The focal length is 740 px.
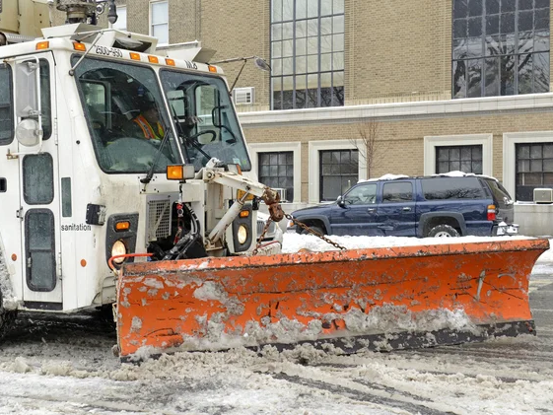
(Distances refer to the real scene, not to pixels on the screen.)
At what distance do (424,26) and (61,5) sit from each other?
59.7ft

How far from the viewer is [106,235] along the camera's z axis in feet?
19.0

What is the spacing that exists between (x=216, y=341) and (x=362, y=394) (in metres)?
1.24

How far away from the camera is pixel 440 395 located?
4.89 meters

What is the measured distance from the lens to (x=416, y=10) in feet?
78.9

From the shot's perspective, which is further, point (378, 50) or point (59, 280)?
point (378, 50)

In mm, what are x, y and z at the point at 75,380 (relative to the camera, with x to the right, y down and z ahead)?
(-1480, 1277, 5460)

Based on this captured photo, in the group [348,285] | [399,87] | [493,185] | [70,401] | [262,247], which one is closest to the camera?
[70,401]

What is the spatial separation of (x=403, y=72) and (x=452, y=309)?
1903cm

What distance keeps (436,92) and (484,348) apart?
1843cm

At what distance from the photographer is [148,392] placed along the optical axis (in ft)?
16.6

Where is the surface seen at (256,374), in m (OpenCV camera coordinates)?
(-0.14, 1.20, 5.32)

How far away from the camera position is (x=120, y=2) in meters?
29.8

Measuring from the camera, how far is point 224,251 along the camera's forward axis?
684cm

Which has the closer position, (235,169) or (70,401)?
(70,401)

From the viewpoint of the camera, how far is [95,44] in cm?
609

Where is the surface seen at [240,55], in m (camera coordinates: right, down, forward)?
(-1.35, -5.61, 27.41)

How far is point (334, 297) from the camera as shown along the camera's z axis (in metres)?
5.86

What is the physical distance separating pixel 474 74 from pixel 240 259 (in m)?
19.6

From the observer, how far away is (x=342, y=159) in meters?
25.6

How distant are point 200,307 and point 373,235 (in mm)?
11771

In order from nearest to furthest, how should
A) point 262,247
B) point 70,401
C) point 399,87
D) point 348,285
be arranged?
point 70,401
point 348,285
point 262,247
point 399,87
